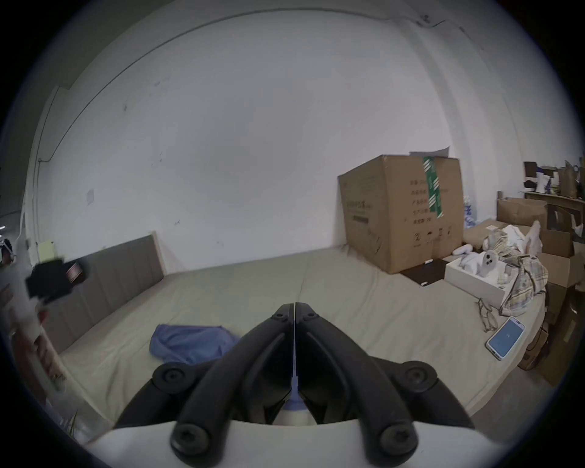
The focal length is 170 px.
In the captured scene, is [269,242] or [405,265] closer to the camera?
[405,265]

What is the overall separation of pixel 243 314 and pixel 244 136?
1.139 metres

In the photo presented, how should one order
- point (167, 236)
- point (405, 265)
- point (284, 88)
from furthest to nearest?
1. point (167, 236)
2. point (284, 88)
3. point (405, 265)

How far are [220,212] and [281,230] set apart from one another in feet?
1.512

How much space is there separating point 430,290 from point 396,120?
1.406 m

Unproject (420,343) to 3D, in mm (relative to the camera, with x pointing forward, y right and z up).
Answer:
(284, 306, -260)

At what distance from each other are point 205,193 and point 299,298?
100.5 centimetres

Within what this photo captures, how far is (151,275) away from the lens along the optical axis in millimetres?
1012

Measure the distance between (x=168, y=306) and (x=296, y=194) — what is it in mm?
1037

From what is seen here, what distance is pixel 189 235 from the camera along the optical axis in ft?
3.907

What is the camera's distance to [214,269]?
113.7 cm

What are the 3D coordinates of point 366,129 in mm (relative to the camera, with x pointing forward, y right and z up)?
(1117, 578, 827)

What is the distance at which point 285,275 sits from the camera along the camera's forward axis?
34.28 inches

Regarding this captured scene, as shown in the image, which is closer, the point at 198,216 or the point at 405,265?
the point at 405,265

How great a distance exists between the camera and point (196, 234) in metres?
1.192

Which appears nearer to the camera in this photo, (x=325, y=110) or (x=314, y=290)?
(x=314, y=290)

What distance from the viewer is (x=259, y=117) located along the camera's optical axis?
107.0 cm

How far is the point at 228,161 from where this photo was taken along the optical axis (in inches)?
44.01

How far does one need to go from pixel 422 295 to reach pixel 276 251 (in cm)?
97.1

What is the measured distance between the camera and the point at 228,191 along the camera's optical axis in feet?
3.792

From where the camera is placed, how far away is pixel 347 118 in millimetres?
1097

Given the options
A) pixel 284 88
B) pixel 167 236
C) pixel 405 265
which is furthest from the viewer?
pixel 167 236

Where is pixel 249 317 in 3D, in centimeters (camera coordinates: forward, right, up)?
(54.0, -14.6, -28.5)
